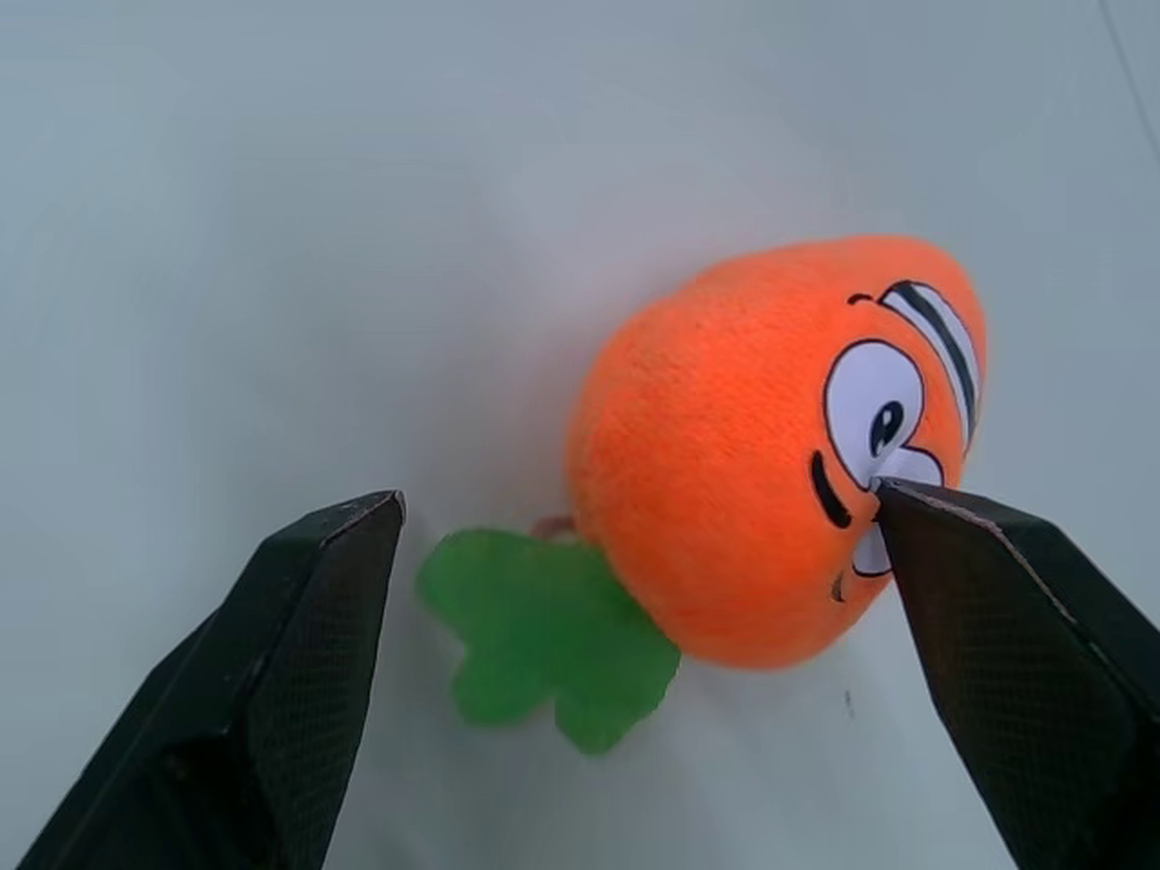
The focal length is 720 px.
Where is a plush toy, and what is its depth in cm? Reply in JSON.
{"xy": [807, 372], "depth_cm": 9.8}
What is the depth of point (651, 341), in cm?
10.2
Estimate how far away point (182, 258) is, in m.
0.105
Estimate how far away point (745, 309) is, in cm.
10.2
